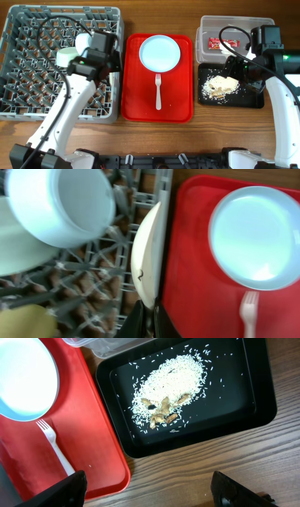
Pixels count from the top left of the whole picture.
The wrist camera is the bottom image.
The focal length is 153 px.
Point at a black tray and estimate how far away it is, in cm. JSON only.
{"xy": [238, 394], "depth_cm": 27.8}
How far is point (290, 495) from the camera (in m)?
0.311
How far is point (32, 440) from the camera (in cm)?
35.2
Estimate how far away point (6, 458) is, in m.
0.369
